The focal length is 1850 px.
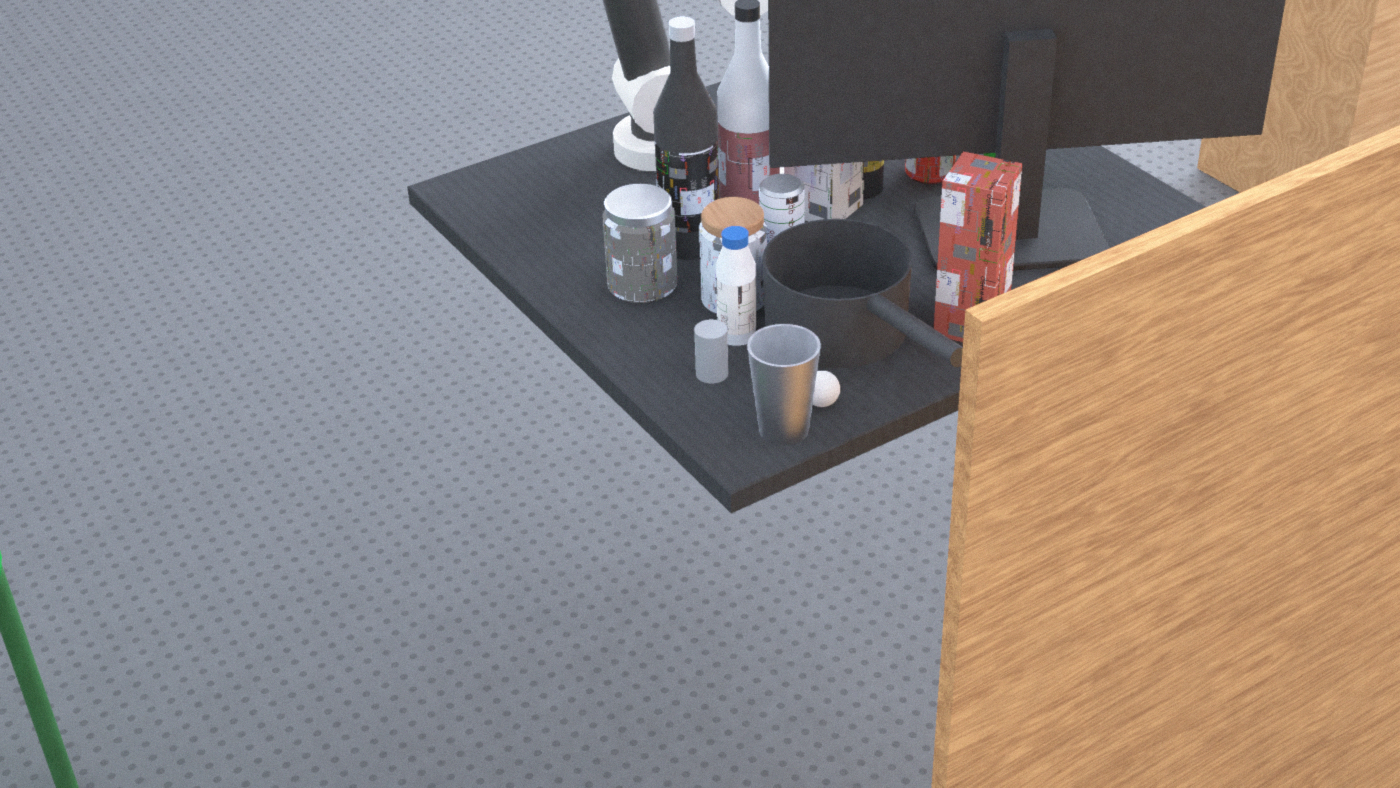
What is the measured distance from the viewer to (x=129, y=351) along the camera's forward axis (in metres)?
3.364

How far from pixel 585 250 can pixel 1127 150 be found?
1.871 m

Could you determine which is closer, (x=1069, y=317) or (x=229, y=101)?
(x=1069, y=317)

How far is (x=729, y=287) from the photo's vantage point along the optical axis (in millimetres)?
2091

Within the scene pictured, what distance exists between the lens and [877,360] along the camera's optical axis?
2.106m

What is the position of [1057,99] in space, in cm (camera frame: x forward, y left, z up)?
(220.0, -42.5, 35.0)

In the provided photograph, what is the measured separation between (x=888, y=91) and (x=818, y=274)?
0.230 meters

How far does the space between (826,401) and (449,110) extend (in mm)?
2239

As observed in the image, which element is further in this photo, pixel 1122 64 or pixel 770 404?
pixel 1122 64

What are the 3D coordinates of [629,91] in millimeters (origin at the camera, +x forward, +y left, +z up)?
(2402, 91, 392)

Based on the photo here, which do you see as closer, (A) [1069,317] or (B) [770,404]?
(A) [1069,317]

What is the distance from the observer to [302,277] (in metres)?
3.543

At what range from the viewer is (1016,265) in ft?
7.350

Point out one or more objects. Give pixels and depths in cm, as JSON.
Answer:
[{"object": "jar", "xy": [640, 243], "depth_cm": 215.5}, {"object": "cup", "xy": [783, 381], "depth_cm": 192.6}]

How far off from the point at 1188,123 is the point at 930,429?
3.229ft

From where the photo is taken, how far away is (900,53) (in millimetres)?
2145

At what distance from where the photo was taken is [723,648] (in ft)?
8.926

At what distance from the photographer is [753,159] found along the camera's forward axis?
2.251m
